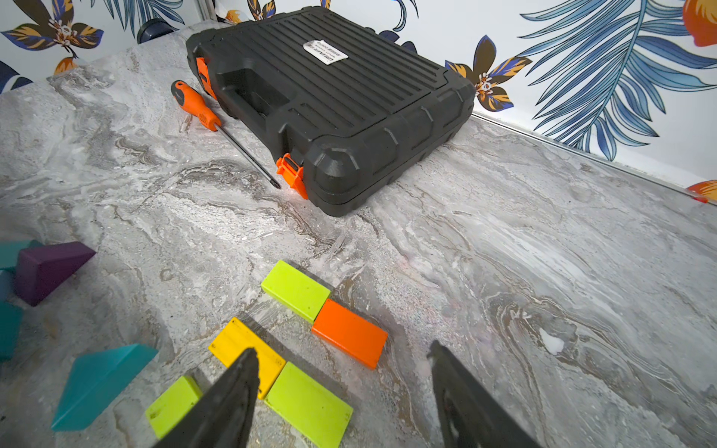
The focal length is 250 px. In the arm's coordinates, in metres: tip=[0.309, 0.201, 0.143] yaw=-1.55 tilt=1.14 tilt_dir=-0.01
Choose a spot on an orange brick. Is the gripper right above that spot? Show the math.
Orange brick: at (349, 337)
Spot straight below the gripper: (336, 398)
Offset right in the picture ≈ 0.009 m
Offset up in the picture ≈ 0.040 m
Picture right, in the arm's axes = (cos(yaw), sin(yaw)) = (cos(-1.55), sin(-1.55)) = (0.021, -1.000)
Picture up, in the arm's axes = (-sin(yaw), cos(yaw)) = (1.000, 0.021)
Move = offset right × picture right + offset up × picture up = 0.009 × (0.021, -1.000) + 0.040 × (1.000, 0.021) = (0.040, -0.008) m
New position = tip + move = (0.309, 0.201) + (0.040, -0.008) = (0.349, 0.193) m
Length of the move = √(0.040² + (-0.008)²) = 0.041 m
Lined up (within 0.02 m)? 0.041 ≥ 0.02, so no
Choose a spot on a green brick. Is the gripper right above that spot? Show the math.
Green brick: at (309, 403)
Spot straight below the gripper: (336, 398)
Offset right in the picture ≈ -0.020 m
Offset up in the picture ≈ -0.004 m
Picture right, in the arm's axes = (cos(yaw), sin(yaw)) = (cos(-1.55), sin(-1.55)) = (0.021, -1.000)
Picture up, in the arm's axes = (-sin(yaw), cos(yaw)) = (1.000, 0.021)
Move = offset right × picture right + offset up × picture up = -0.020 × (0.021, -1.000) + (-0.004) × (1.000, 0.021) = (-0.004, 0.020) m
New position = tip + move = (0.309, 0.201) + (-0.004, 0.020) = (0.305, 0.221) m
Length of the move = √((-0.004)² + 0.020²) = 0.02040 m
Lined up (within 0.02 m)? 0.02040 ≥ 0.02, so no
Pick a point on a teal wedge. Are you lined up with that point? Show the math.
Teal wedge: at (100, 383)
Spot straight below the gripper: (336, 398)
Offset right in the picture ≈ -0.167 m
Offset up in the picture ≈ 0.003 m
Picture right, in the arm's axes = (cos(yaw), sin(yaw)) = (cos(-1.55), sin(-1.55)) = (0.021, -1.000)
Picture up, in the arm's axes = (-sin(yaw), cos(yaw)) = (1.000, 0.021)
Move = offset right × picture right + offset up × picture up = -0.167 × (0.021, -1.000) + 0.003 × (1.000, 0.021) = (-0.001, 0.167) m
New position = tip + move = (0.309, 0.201) + (-0.001, 0.167) = (0.308, 0.368) m
Length of the move = √((-0.001)² + 0.167²) = 0.167 m
Lined up (within 0.02 m)? 0.167 ≥ 0.02, so no
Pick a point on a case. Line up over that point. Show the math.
Case: at (329, 101)
Spot straight below the gripper: (336, 398)
Offset right in the picture ≈ -0.022 m
Offset up in the picture ≈ 0.275 m
Picture right, in the arm's axes = (cos(yaw), sin(yaw)) = (cos(-1.55), sin(-1.55)) = (0.021, -1.000)
Picture up, in the arm's axes = (-sin(yaw), cos(yaw)) = (1.000, 0.021)
Move = offset right × picture right + offset up × picture up = -0.022 × (0.021, -1.000) + 0.275 × (1.000, 0.021) = (0.275, 0.028) m
New position = tip + move = (0.309, 0.201) + (0.275, 0.028) = (0.584, 0.229) m
Length of the move = √(0.275² + 0.028²) = 0.276 m
Lined up before the move (within 0.02 m)? 0.276 ≥ 0.02, so no
